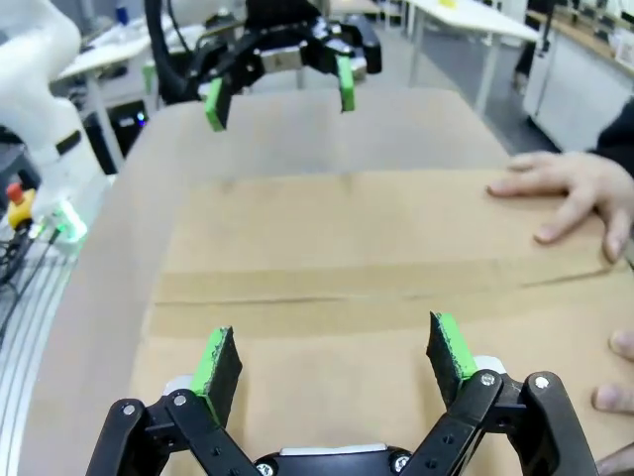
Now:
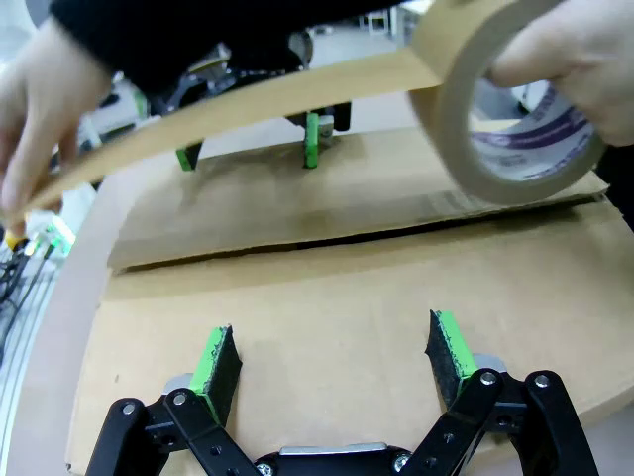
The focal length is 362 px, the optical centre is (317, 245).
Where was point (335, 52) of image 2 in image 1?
hidden
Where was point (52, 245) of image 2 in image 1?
[57, 229]
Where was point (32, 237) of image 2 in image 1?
[37, 219]
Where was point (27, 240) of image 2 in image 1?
[31, 221]
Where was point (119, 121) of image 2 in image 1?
[127, 95]
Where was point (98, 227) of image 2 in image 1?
[114, 223]
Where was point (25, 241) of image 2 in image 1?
[28, 221]
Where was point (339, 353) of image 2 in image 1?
[401, 416]
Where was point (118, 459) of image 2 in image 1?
on the gripper
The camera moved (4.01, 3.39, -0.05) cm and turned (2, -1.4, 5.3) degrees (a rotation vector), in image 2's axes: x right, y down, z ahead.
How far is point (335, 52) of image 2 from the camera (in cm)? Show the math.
In image 1: hidden, so can't triangulate
Estimated depth ~ 316.0 cm
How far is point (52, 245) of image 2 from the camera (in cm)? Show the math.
In image 1: (57, 229)
Lens distortion: too large to triangulate
Estimated depth ~ 55.8 cm
